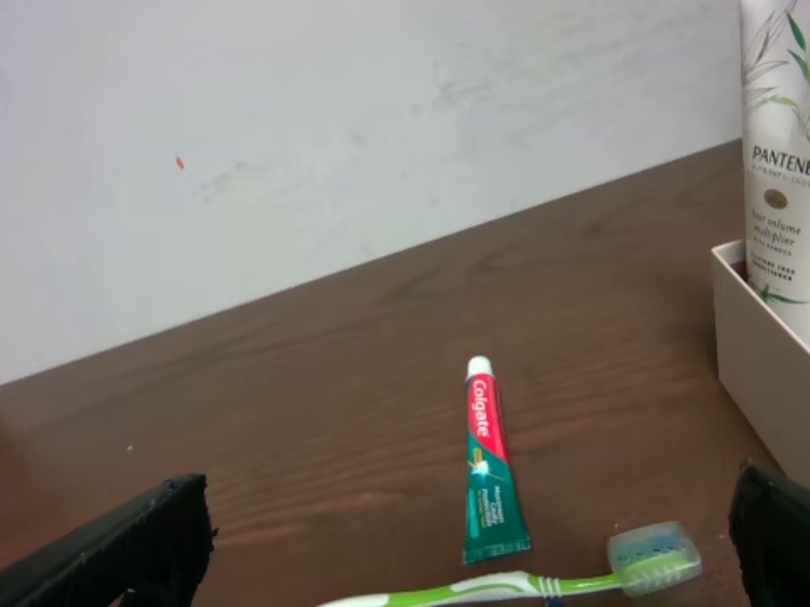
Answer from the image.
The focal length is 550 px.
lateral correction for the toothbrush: right 3.4 inches
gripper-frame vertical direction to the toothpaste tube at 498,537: down
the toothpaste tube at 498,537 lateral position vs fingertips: right 0.8 inches
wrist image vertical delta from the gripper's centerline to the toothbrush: down 5.2 inches
